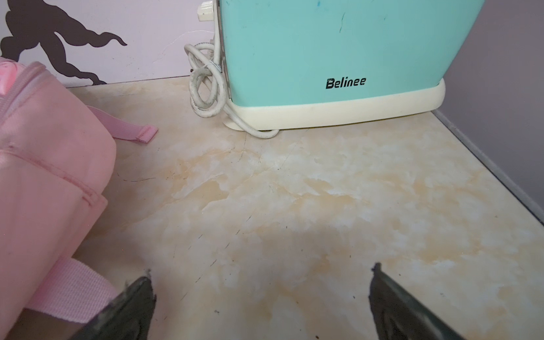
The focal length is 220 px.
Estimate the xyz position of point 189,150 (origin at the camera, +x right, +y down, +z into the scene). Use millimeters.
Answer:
(-101, -23, 264)

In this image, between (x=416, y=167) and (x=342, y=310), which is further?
(x=416, y=167)

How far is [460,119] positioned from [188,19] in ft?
1.483

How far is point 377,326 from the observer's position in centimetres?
9.1

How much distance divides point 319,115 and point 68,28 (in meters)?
0.432

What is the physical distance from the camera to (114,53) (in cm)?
37.5

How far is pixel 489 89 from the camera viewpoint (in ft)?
0.973

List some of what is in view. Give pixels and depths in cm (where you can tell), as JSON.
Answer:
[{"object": "coiled cord", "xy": [206, 87]}, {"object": "pink backpack", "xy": [21, 182], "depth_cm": 10.2}, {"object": "mint toaster", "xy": [343, 40], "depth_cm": 21.4}]

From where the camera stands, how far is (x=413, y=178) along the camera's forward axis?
23.8 cm

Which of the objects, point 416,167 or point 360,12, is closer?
point 360,12

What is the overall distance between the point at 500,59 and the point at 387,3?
7.68 inches

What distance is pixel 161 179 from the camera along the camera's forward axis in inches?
9.29

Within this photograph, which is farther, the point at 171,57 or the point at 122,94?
the point at 171,57

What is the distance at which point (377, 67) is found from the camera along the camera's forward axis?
238 mm

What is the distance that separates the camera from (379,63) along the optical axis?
0.236 m

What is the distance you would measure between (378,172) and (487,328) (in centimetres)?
13.1

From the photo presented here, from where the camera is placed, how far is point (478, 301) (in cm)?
16.9

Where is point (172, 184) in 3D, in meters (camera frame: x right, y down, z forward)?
(-0.107, 0.014, 0.232)
